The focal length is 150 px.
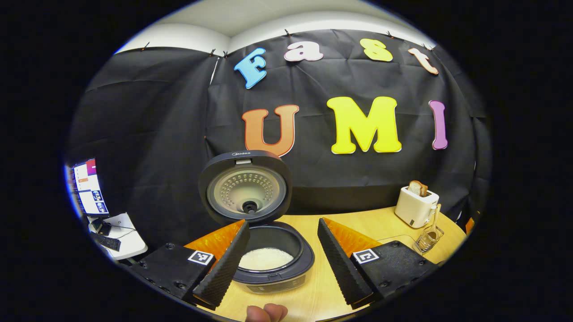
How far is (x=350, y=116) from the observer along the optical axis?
1.759ft

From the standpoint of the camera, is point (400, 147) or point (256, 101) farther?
point (256, 101)

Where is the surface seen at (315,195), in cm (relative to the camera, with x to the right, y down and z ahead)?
(14.6, 17.6, 64.7)

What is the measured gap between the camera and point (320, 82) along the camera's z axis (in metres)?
0.567

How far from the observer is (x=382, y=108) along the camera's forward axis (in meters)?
0.474

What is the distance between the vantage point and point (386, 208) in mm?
581

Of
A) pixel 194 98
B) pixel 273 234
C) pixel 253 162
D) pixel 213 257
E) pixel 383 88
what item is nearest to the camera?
pixel 213 257

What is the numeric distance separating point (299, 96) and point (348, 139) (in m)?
0.328

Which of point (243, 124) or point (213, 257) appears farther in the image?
point (243, 124)

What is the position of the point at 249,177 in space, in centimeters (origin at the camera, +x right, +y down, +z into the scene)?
(-8.1, 3.9, 32.0)

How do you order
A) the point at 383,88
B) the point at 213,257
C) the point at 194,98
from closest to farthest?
the point at 213,257 → the point at 383,88 → the point at 194,98

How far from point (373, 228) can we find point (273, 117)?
0.750 meters

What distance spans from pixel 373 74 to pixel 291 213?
0.891 metres

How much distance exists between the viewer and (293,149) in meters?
0.657

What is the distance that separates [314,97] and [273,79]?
27.1 cm

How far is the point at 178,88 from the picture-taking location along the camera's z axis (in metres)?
0.591

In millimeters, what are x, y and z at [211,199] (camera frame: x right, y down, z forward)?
(-180, 104, 312)

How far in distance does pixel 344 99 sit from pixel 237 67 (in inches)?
28.55

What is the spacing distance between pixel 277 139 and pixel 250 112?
243 mm

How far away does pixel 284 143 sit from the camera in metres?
0.668

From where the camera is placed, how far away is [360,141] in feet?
1.786

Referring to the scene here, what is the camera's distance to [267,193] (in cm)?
36.9

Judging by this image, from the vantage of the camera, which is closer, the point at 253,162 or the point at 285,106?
the point at 253,162
